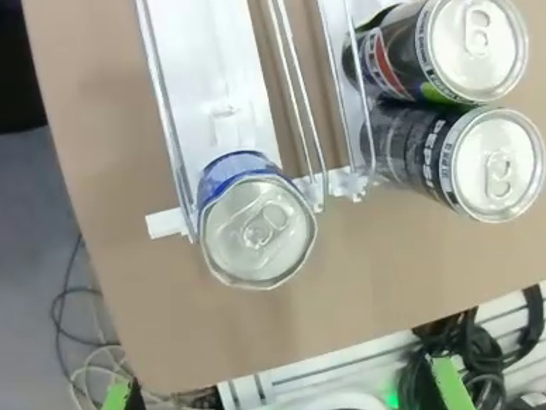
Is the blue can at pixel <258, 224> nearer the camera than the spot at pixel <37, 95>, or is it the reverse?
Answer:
The blue can at pixel <258, 224>.
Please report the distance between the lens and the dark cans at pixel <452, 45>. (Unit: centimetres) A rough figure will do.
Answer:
21 cm.
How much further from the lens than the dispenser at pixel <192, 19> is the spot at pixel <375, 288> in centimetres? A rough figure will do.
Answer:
6 cm.
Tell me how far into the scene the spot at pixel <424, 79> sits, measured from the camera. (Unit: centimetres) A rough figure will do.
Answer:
22 cm.
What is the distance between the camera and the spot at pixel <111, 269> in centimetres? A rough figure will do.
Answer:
36 cm.
